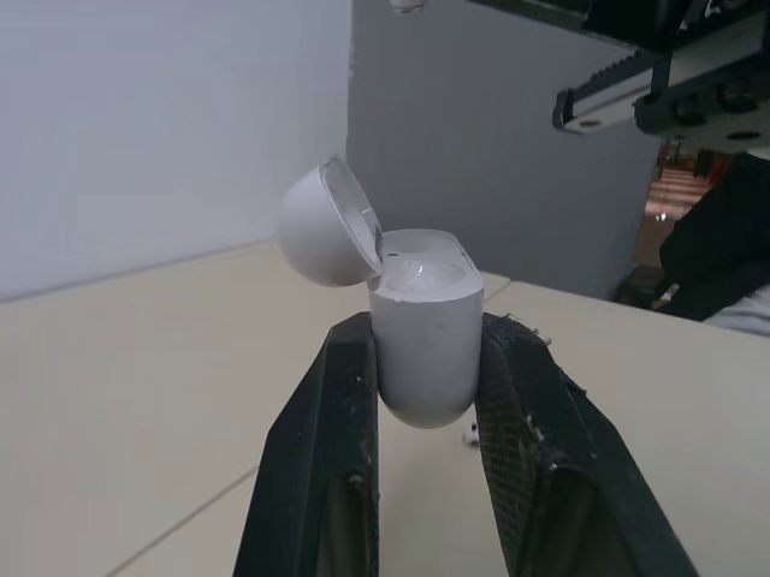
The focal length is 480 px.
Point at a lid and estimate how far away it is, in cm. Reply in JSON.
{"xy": [330, 233], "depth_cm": 8.0}
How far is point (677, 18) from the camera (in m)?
0.102
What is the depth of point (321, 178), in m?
0.078
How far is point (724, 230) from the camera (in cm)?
86.5
